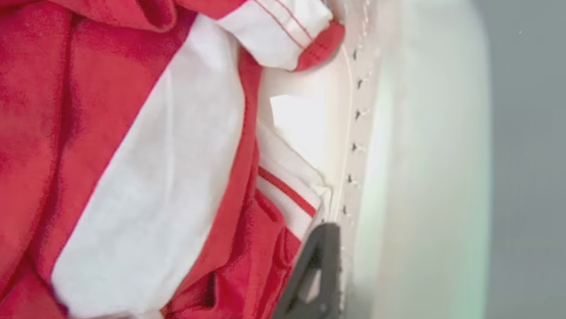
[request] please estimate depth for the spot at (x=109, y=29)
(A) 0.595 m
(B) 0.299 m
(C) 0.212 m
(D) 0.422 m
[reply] C
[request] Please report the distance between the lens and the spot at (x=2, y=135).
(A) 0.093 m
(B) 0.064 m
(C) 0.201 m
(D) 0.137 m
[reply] C
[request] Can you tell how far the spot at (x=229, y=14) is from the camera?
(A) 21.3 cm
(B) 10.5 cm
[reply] A
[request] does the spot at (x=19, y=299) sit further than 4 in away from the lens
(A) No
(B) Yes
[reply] B
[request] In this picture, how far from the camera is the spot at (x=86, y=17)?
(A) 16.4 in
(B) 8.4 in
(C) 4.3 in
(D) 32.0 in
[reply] B
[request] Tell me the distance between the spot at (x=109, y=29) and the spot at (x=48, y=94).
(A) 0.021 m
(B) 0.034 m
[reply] B
